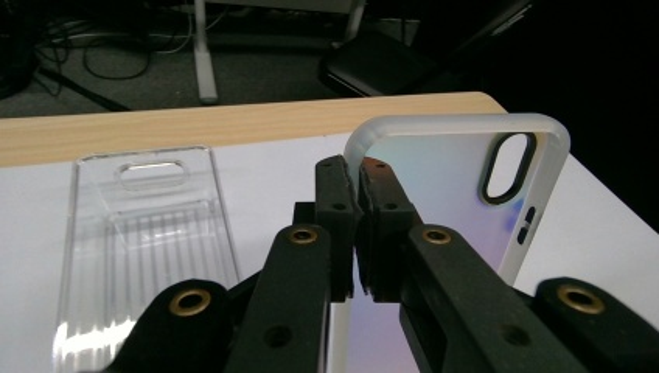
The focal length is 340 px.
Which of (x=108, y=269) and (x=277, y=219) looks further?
(x=277, y=219)

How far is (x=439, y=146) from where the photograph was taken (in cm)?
14.1

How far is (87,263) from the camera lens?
0.273 metres

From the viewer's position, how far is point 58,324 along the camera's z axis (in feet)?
0.795

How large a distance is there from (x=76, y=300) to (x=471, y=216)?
28.6 centimetres

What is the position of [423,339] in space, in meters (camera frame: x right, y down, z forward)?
(0.019, 0.031, 0.068)

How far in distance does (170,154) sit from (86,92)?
1.198 meters

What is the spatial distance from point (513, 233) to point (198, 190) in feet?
0.931

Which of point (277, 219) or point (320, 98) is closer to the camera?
point (277, 219)

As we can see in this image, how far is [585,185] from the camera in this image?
49.4 centimetres

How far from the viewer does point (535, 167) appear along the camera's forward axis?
159mm

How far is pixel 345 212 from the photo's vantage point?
0.271 feet

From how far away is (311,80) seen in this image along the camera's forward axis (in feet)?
5.370

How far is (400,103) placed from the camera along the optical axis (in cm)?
55.8

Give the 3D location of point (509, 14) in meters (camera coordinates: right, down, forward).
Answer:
(0.366, -0.349, 0.679)

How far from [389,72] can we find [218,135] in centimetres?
71.3
